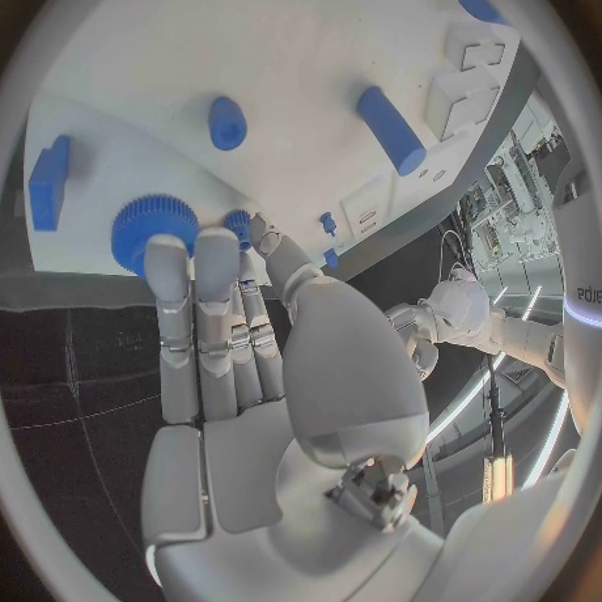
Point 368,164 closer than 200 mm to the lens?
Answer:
yes
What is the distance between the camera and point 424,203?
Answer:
About 27.4 cm.
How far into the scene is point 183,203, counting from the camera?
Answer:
Its depth is about 8.6 cm.
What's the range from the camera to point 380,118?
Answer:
About 6.1 cm.
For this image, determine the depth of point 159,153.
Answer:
Its depth is about 5.4 cm.
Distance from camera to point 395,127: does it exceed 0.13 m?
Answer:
no
